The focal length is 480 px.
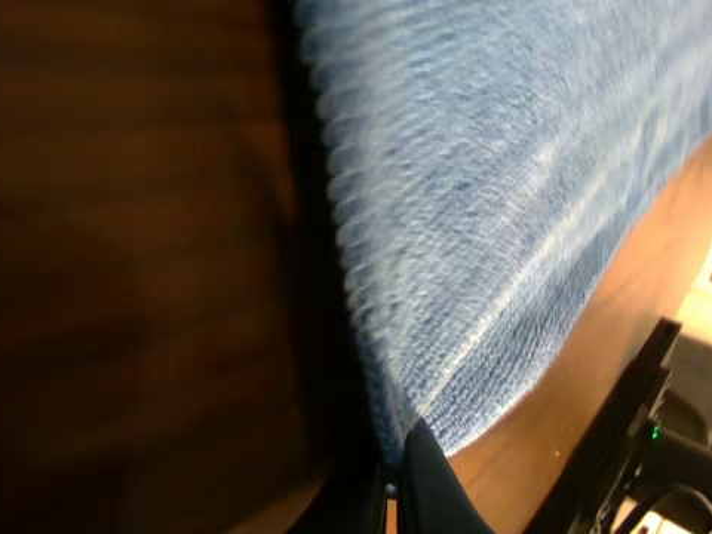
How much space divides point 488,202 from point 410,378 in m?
0.042

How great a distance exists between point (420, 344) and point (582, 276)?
0.357ft

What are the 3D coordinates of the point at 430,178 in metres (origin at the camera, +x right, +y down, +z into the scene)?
(0.014, -0.016, 0.088)

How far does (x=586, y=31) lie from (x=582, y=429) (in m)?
0.283

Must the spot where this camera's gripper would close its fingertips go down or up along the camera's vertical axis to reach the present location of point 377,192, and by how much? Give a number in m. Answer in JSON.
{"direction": "up", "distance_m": 0.046}

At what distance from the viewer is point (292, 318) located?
71mm

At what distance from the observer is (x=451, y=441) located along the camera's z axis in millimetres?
123

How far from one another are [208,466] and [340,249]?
3.6cm

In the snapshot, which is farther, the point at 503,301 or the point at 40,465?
the point at 503,301

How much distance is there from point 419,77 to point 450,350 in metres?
0.059

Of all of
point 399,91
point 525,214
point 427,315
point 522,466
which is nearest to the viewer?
point 399,91

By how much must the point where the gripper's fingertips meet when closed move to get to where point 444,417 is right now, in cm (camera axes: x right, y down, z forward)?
(1.6, 0.2, 1.8)

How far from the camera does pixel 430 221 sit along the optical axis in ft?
0.300

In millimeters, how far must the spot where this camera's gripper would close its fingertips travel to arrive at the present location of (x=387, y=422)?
8

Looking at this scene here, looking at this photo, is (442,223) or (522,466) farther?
(522,466)

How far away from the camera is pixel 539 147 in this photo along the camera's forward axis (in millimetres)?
115

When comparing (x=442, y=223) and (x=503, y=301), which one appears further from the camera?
(x=503, y=301)

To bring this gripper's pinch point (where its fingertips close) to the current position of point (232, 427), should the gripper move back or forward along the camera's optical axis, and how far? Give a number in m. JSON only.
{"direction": "back", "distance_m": 0.027}

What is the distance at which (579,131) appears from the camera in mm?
131

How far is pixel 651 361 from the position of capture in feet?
1.373

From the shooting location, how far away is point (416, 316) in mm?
95

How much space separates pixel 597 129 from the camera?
0.461ft

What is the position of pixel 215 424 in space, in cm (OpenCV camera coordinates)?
(-1.9, 2.1, 6.6)

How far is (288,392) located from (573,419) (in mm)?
251

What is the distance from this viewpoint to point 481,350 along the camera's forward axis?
0.121 m

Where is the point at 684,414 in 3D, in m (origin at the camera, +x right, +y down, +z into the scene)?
(1.152, 0.518, 1.603)

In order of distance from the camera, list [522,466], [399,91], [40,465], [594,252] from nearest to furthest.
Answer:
[40,465]
[399,91]
[594,252]
[522,466]
